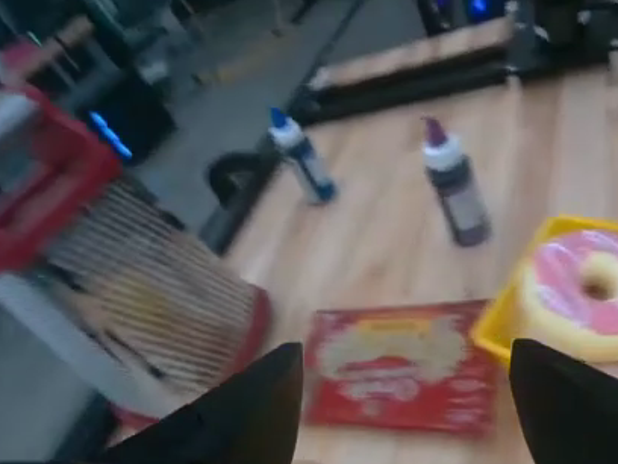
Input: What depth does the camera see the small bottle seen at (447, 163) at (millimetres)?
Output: approximately 373 millimetres
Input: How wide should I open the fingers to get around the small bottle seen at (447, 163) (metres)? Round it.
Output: approximately 0.03 metres
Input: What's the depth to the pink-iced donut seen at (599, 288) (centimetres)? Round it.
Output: approximately 28 centimetres
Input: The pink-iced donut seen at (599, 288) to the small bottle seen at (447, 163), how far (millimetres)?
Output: approximately 150 millimetres
